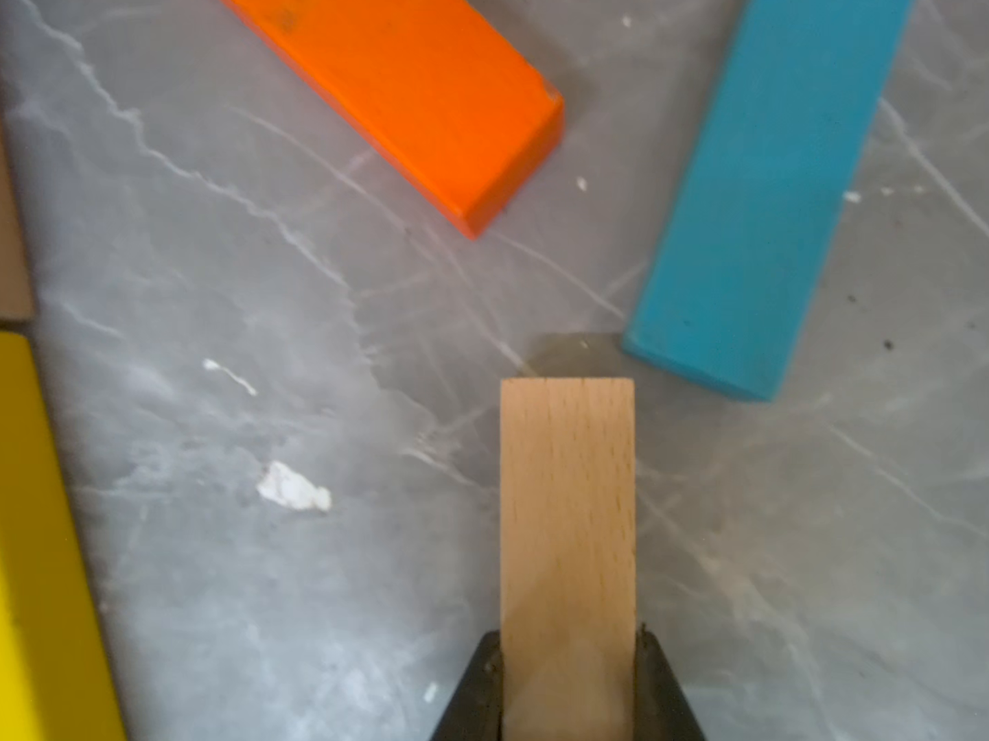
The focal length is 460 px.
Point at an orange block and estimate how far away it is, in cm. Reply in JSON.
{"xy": [401, 56], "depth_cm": 8.6}
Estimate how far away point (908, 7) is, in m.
0.088
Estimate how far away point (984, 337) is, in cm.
10.3
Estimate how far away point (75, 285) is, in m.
0.097
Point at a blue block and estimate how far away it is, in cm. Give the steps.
Location: (740, 256)
Opposite edges: (698, 142), (842, 195)
Apparent size = sqrt((842 - 698)**2 + (195 - 142)**2) = 153 px
Physical size ~ 2.9 cm
Depth = focal length * physical size / apparent size = 460 * 2.9 / 153 = 8.7 cm
